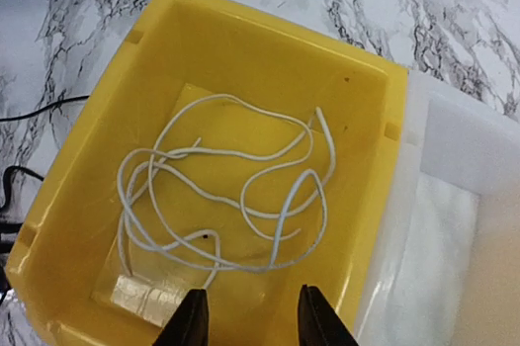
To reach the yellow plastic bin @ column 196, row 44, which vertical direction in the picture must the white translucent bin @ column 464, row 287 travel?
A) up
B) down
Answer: A
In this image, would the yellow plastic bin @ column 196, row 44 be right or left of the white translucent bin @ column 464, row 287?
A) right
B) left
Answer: B
